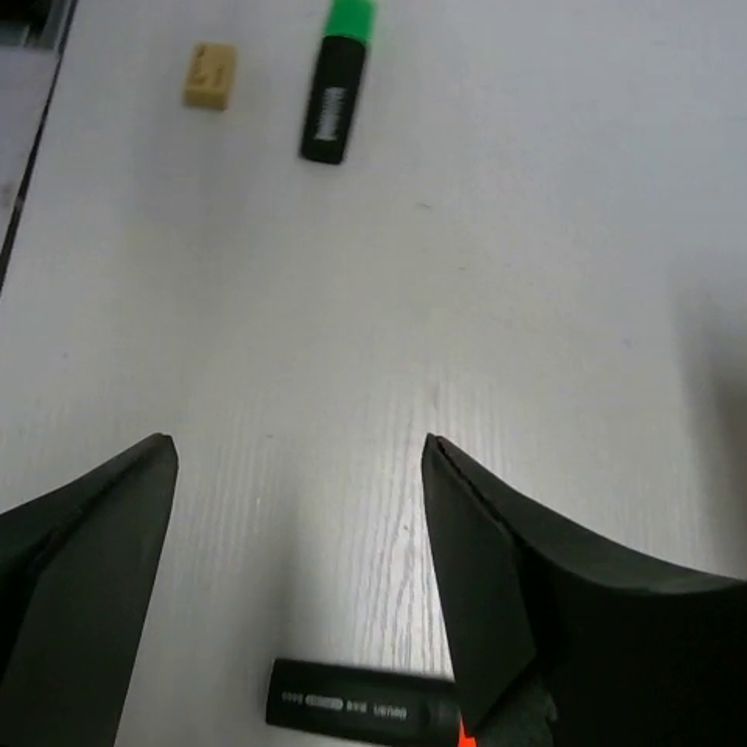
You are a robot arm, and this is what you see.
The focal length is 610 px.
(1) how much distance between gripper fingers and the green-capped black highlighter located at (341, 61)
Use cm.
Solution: 25.9
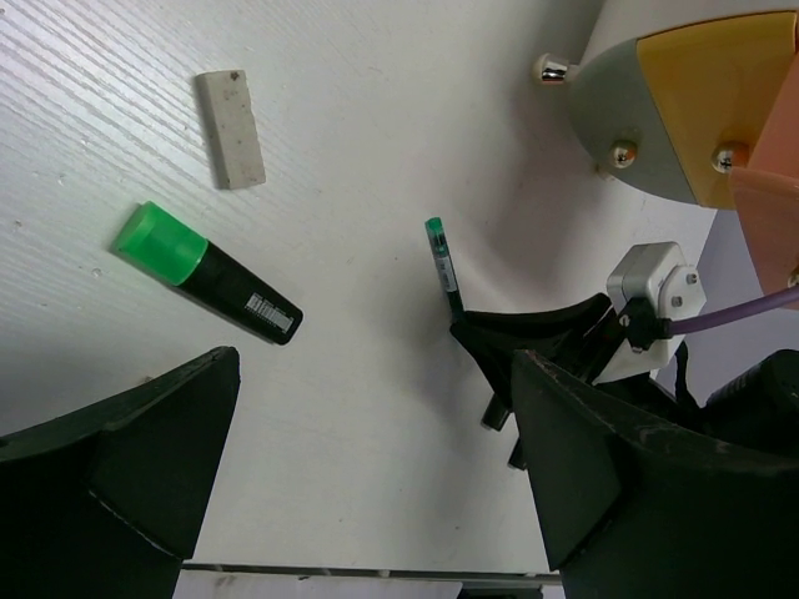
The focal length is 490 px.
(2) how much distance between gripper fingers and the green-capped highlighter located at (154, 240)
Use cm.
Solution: 13.0
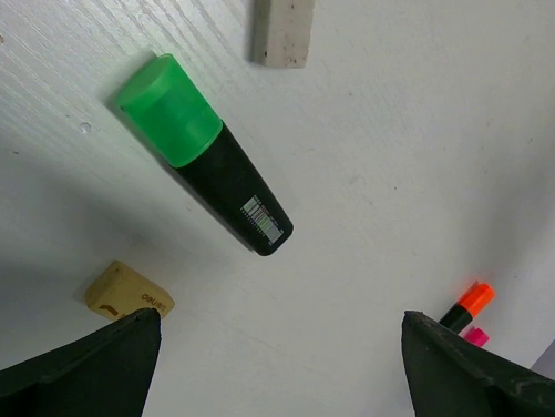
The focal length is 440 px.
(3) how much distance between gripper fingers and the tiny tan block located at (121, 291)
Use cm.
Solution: 7.7
